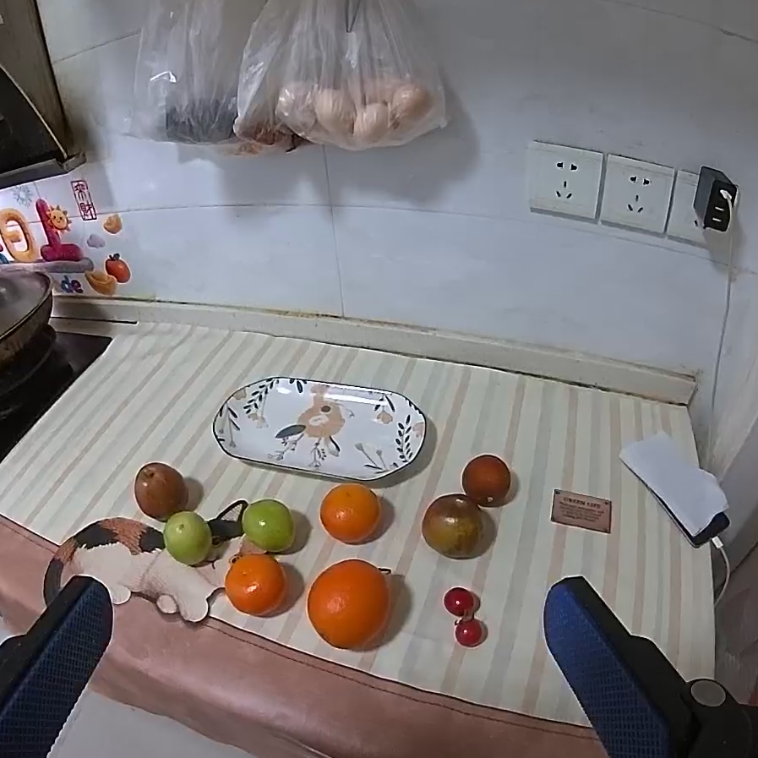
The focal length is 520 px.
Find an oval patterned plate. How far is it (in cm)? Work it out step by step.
Position in the image: (338, 431)
Endpoints: (216, 414), (423, 442)
Span in pixels = sqrt((423 - 216)^2 + (442 - 414)^2) = 209 px
Physical span: about 27.8 cm
Depth = focal length * physical span / span in pixels = 520 * 27.8 / 209 = 69.2 cm
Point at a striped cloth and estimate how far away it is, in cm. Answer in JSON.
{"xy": [145, 404], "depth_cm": 77.0}
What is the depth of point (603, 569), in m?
0.493
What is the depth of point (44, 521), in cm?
62.1
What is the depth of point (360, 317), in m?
0.788
